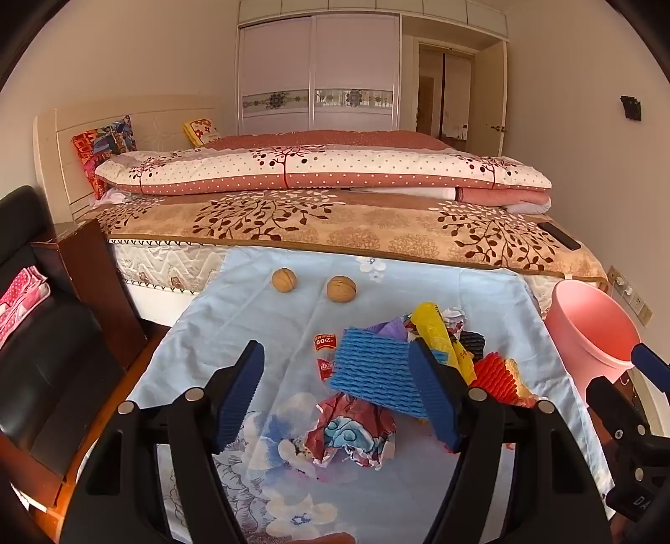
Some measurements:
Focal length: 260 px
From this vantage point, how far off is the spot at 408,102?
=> About 246.3 centimetres.
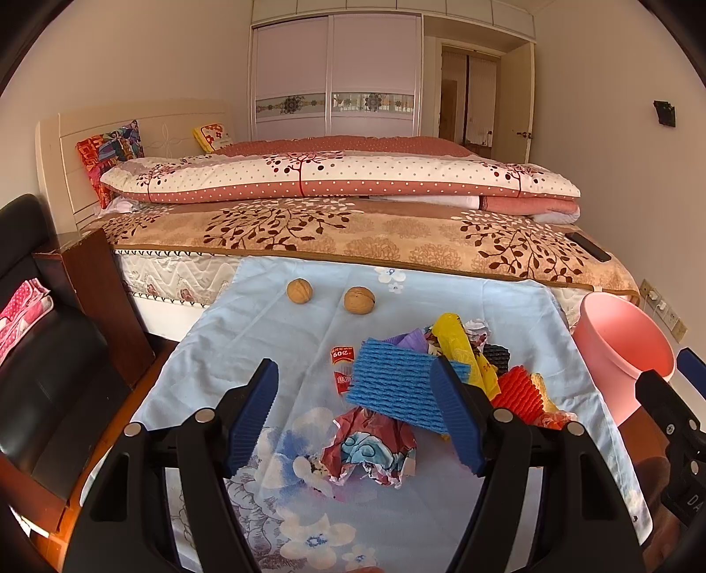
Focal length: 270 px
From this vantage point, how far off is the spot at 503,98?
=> About 225.2 centimetres.
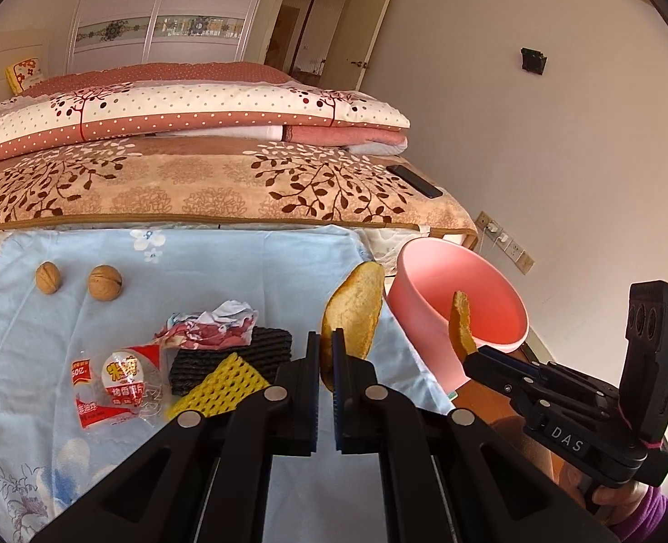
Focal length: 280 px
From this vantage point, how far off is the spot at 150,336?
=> About 20.8 centimetres.
